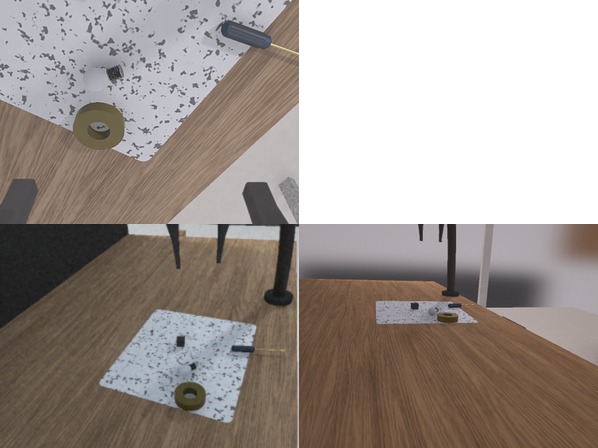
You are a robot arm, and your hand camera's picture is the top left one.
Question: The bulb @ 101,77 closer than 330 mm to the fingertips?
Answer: Yes

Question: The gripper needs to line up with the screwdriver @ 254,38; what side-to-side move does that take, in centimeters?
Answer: Right: 12.4 cm

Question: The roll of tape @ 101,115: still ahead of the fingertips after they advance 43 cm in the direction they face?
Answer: No

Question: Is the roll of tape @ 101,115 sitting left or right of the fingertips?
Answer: Left

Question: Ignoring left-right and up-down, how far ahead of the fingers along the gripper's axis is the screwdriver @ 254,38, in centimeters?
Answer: 23.7 cm

